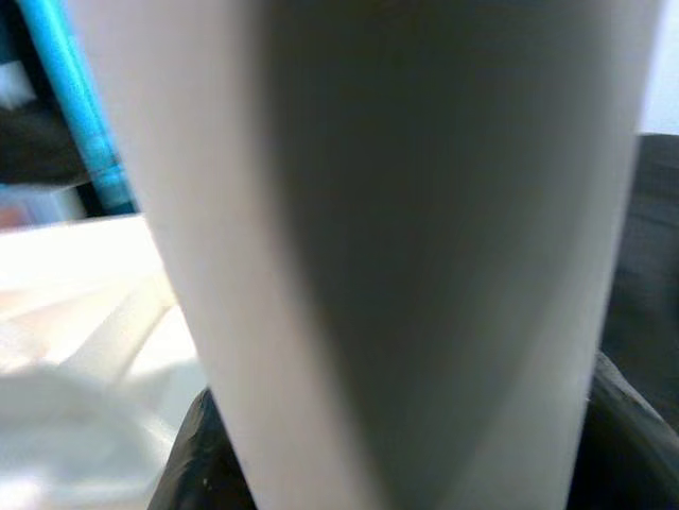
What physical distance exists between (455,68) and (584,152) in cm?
1.9

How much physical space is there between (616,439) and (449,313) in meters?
0.035

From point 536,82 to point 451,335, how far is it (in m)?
0.028

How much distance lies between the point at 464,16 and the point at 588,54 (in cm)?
1.6

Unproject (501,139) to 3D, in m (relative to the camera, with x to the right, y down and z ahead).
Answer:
(0.017, -0.011, 0.044)

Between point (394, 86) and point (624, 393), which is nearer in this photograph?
point (394, 86)

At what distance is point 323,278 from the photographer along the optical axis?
0.155 feet

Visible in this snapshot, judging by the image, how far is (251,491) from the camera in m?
0.064

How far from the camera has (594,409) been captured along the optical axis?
63 millimetres

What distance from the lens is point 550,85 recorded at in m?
0.044

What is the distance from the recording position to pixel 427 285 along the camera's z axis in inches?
1.85

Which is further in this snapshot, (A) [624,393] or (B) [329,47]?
(A) [624,393]

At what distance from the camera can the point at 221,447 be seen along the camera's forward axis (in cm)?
6.3

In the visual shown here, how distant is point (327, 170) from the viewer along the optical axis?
0.143 feet

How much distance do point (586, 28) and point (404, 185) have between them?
2.5 cm

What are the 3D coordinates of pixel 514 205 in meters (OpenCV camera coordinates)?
(0.019, -0.005, 0.047)

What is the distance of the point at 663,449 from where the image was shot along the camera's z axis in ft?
0.189

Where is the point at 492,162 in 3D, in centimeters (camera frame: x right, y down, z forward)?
(1.6, -0.9, 4.4)

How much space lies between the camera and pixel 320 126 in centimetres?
4.2

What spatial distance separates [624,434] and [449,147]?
0.162 feet
